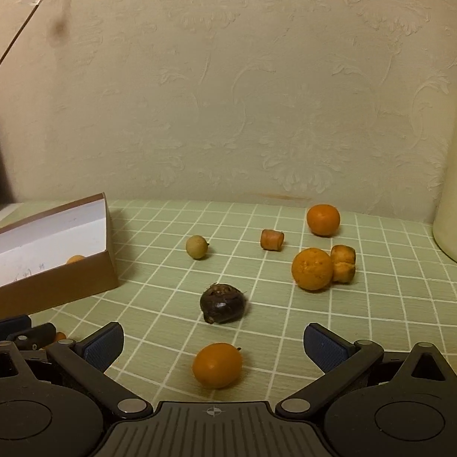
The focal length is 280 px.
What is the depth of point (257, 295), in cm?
25.0
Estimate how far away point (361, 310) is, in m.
0.217
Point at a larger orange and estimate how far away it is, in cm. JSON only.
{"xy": [217, 364], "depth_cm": 16.8}
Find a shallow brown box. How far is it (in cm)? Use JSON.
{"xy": [16, 270], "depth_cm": 32.9}
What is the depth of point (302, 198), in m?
0.400
